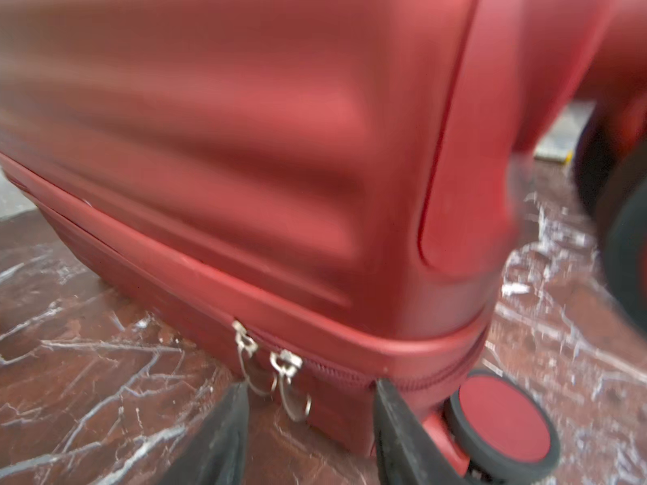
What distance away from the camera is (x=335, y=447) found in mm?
188

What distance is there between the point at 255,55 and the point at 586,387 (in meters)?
0.307

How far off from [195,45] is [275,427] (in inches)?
8.47

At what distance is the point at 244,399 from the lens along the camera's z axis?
87mm

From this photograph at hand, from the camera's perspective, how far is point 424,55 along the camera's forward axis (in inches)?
2.02

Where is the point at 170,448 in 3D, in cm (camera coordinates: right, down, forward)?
(-10.8, 13.5, 18.5)

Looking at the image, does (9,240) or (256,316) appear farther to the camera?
(9,240)

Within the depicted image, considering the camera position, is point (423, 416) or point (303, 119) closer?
point (303, 119)

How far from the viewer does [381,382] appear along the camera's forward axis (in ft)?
0.301

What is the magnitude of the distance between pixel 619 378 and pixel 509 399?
139 millimetres

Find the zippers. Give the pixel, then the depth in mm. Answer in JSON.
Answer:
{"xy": [280, 371], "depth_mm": 122}

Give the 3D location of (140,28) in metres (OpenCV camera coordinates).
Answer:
(-0.051, -0.055, 0.073)

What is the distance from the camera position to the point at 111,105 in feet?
0.299

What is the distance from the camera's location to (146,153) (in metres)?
0.096

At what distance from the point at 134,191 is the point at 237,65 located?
79 millimetres

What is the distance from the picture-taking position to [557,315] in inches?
10.68

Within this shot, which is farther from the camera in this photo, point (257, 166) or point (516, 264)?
point (516, 264)

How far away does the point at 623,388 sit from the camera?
0.723ft
